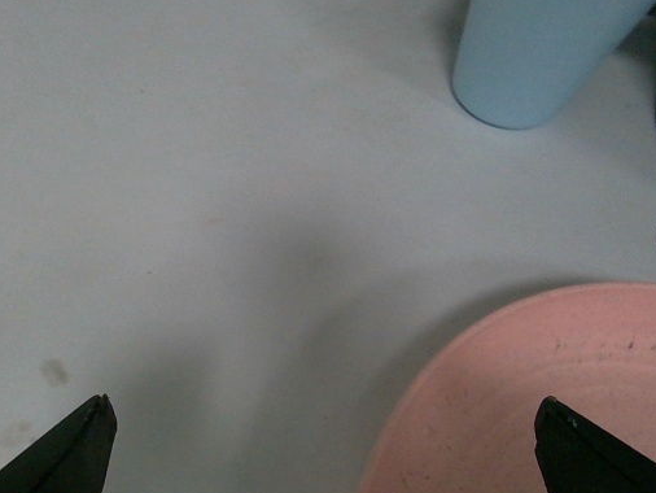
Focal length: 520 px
How should I move, left or right, to get my gripper in line with the blue cup @ (539, 31)?
right

Check the wrist cam and decide if the hand goes up or down to aim at the blue cup @ (539, 31).
up

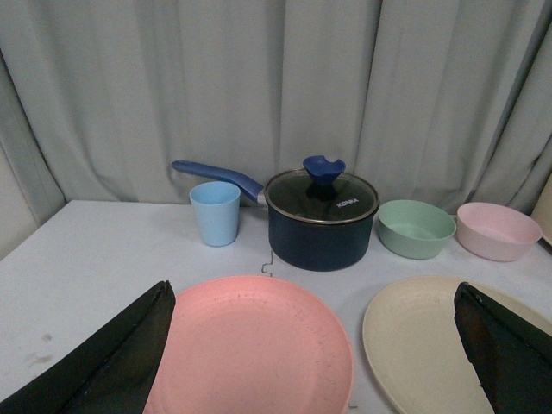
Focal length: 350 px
How should I move, left or right, to get my gripper in line with the blue cup @ (222, 209)?
left

Check the wrist cam and decide if the hand goes up or down to aim at the pink plate @ (255, 345).
down

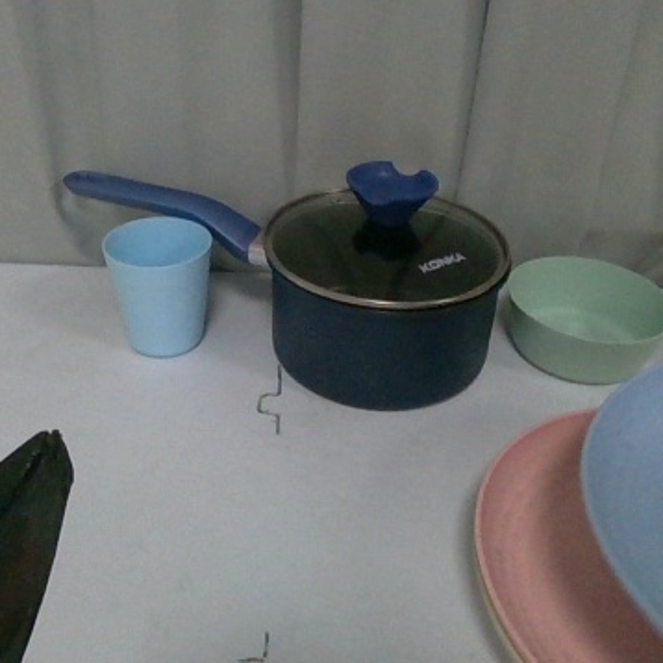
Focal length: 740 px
How should I move, left or right, to get my gripper in line with the pink plate @ (578, 637)?
right

Check the wrist cam and decide if the hand goes up or down to aim at the pink plate @ (578, 637).
down

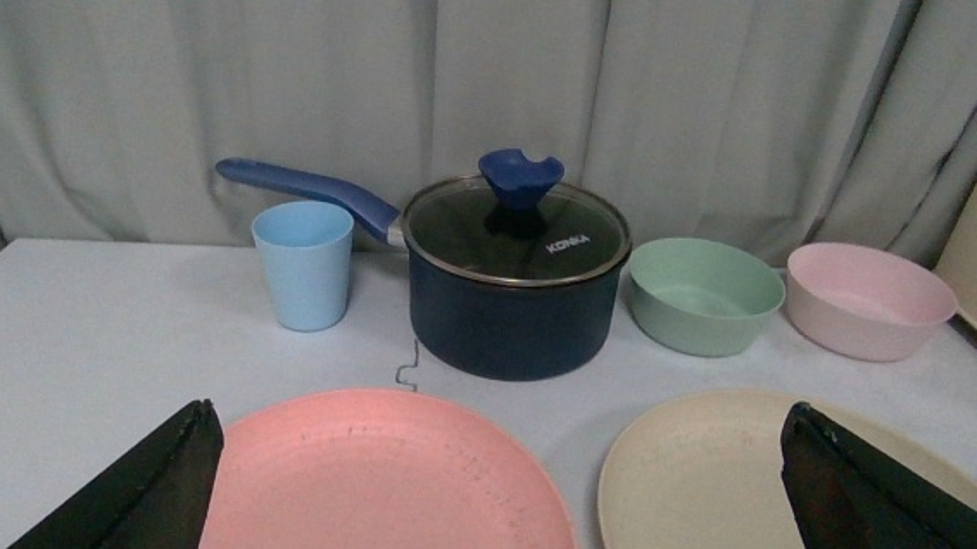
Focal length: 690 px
How should I move, left or right, to get my gripper in line with the pink plate @ (384, 529)?
left

Check the wrist cam and decide if the hand goes up or down to aim at the pink plate @ (384, 529).
down

